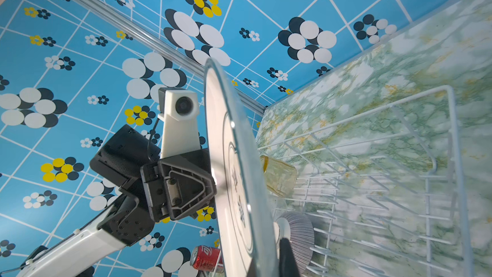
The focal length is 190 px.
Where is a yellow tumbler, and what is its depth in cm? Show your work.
Location: (278, 176)
Edge pixels: (270, 191), (281, 161)
Apparent size = √((281 - 270)² + (191 - 161)²) = 32 px
Physical size ≈ 7.6 cm
Depth = focal length · physical size / apparent size = 190 · 7.6 / 32 = 45.1 cm
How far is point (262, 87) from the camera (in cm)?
86.7
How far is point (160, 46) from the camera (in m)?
0.80
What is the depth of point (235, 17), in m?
0.59
